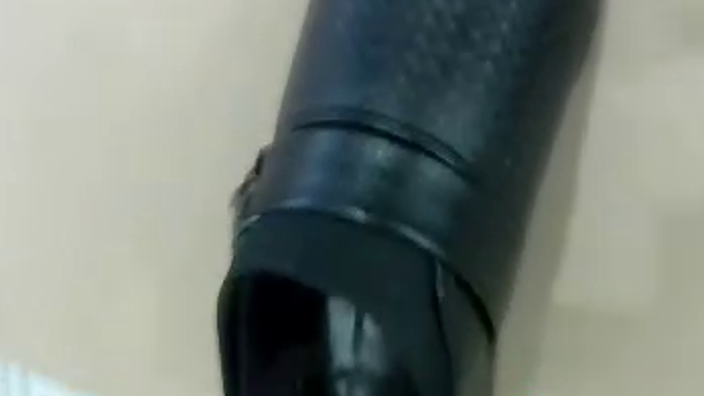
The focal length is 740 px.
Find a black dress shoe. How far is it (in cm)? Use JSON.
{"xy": [382, 208], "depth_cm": 16.3}
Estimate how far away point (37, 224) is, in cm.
33.2
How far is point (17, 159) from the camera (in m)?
0.325
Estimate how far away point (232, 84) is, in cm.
26.5
